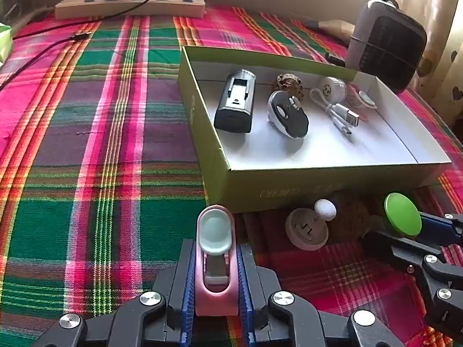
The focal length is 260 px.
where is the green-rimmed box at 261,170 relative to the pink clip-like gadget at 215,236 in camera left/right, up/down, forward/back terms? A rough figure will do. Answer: right by 2 cm; up by 3 cm; forward by 1 cm
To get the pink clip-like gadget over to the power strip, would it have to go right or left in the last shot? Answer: left
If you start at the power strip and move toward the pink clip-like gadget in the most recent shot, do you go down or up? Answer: down
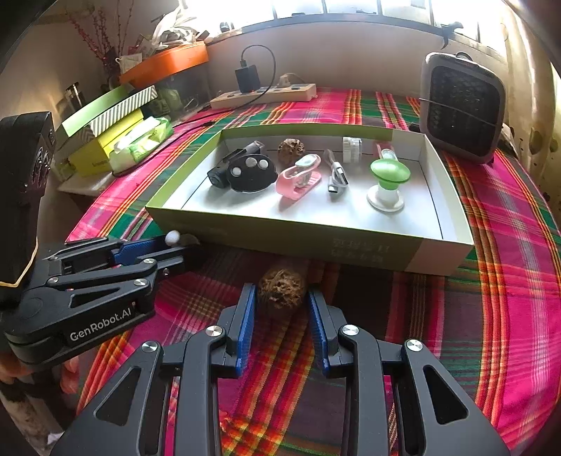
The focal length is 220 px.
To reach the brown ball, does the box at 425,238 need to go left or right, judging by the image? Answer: left
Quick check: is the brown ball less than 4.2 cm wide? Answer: yes
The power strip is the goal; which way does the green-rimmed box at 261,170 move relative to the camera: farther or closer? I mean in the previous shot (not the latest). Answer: farther
